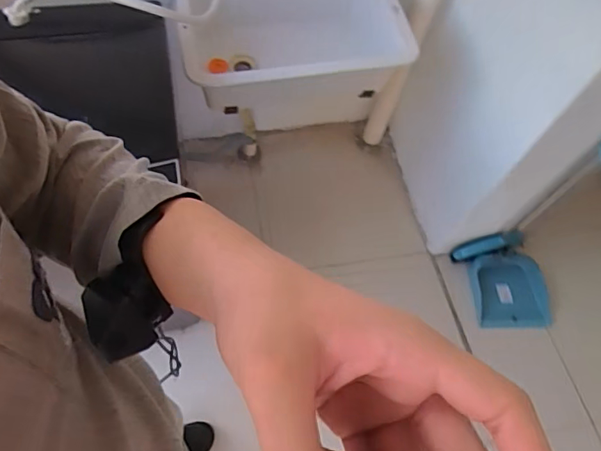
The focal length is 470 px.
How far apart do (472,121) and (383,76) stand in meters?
0.645

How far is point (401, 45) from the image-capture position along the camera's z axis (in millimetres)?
1335

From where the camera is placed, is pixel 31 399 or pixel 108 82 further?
pixel 108 82

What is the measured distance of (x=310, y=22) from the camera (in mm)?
1334

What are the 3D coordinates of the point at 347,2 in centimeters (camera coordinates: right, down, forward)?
(13.4, -64.8, 128.0)

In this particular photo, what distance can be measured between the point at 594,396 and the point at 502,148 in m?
0.885

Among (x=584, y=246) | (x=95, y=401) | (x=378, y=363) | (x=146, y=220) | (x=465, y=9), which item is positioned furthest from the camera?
(x=584, y=246)

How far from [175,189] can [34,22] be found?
87.0 centimetres

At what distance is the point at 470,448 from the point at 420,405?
0.075 feet

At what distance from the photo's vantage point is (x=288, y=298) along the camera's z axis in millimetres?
208

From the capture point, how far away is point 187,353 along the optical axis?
157.7 cm

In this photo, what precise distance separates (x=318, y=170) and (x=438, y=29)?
713 mm

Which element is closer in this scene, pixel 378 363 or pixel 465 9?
pixel 378 363

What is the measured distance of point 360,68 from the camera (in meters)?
1.169

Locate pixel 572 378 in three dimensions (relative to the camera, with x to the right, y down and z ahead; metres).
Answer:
(0.924, 0.501, 1.784)

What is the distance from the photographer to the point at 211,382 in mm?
1553

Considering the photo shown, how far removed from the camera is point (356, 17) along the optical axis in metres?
1.309

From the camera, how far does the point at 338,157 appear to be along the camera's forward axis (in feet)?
6.578

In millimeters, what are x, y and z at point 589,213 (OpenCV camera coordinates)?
(1122, -67, 1934)

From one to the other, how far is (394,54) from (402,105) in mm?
548

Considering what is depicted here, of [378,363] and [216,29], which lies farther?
[216,29]

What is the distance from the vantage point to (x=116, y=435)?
0.312 metres

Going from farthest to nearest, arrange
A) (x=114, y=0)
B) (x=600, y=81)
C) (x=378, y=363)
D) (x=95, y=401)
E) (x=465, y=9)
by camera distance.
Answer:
(x=465, y=9)
(x=600, y=81)
(x=114, y=0)
(x=95, y=401)
(x=378, y=363)
